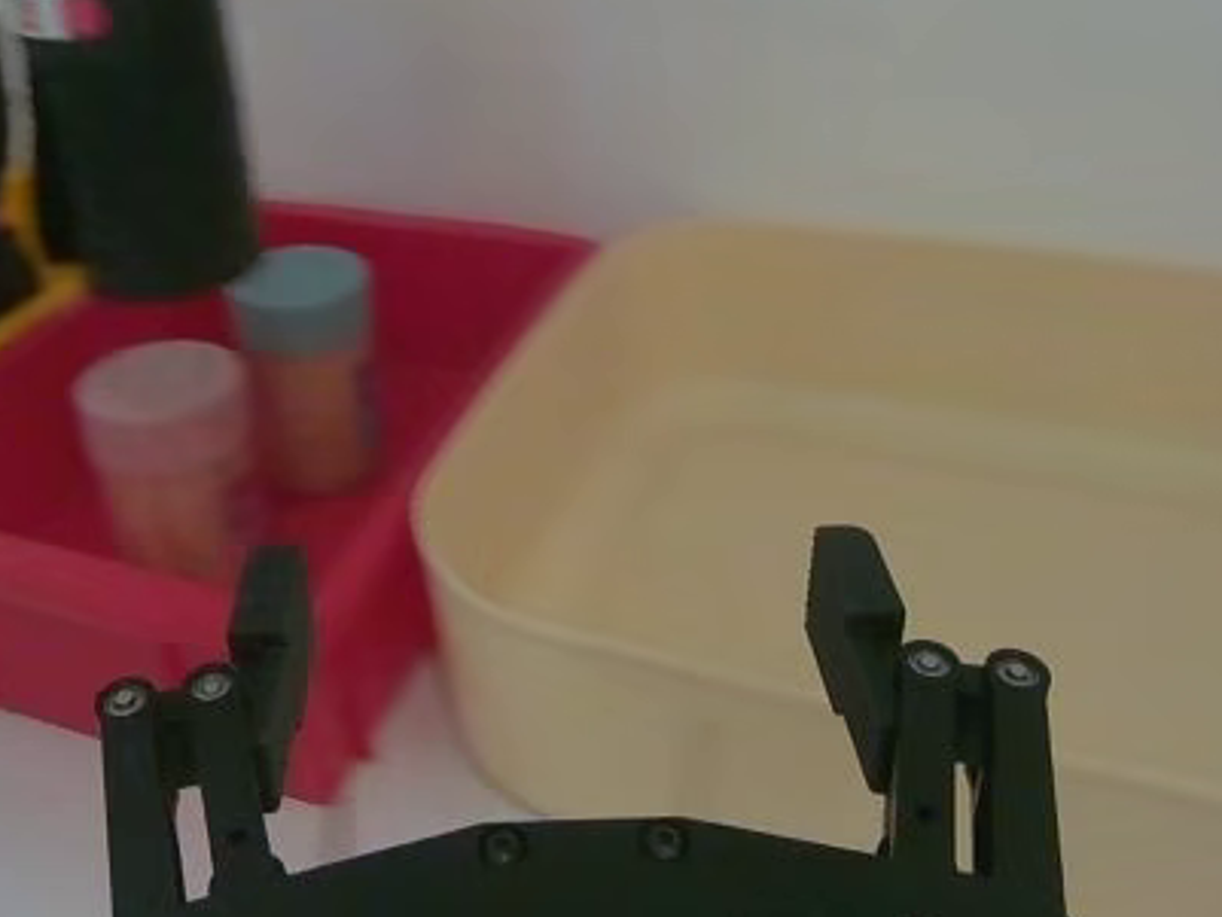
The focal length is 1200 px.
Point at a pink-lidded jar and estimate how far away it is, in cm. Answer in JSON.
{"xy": [169, 406], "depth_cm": 36.6}
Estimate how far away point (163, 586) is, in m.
0.308
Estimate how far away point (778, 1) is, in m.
0.439
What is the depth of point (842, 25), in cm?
43.5
